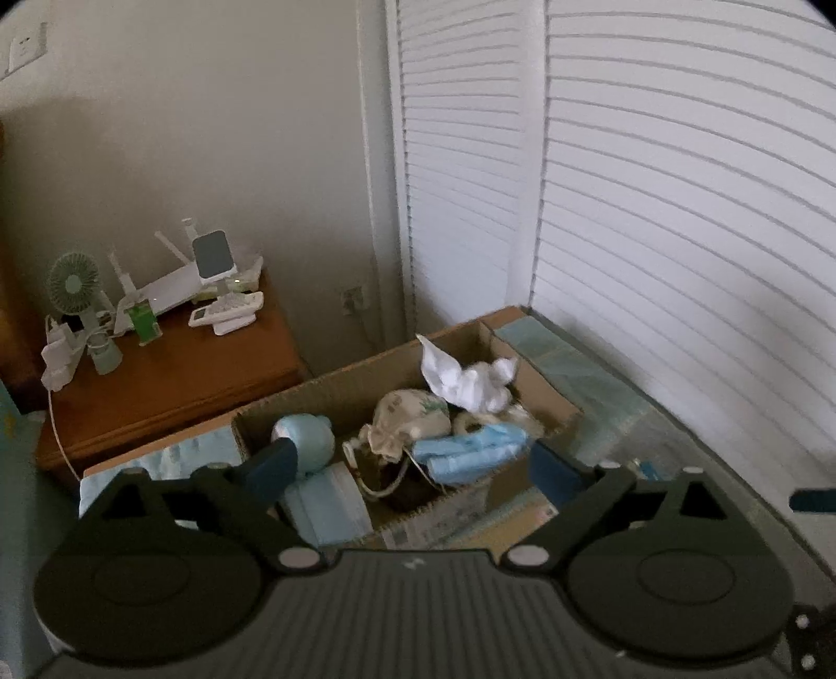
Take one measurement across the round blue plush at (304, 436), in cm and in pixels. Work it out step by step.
Physical span ≈ 4.6 cm
Edge pixels: (290, 415), (324, 467)
Apparent span = √((324 - 290)² + (467 - 415)²) = 62 px
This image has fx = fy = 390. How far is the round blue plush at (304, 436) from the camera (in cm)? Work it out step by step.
Depth = focal length × physical span / apparent span = 390 × 4.6 / 62 = 28.9 cm
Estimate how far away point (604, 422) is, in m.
0.32
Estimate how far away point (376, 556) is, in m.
0.06
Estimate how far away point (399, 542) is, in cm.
21.5
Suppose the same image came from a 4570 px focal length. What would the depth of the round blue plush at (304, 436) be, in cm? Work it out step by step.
Depth = focal length × physical span / apparent span = 4570 × 4.6 / 62 = 339.1 cm
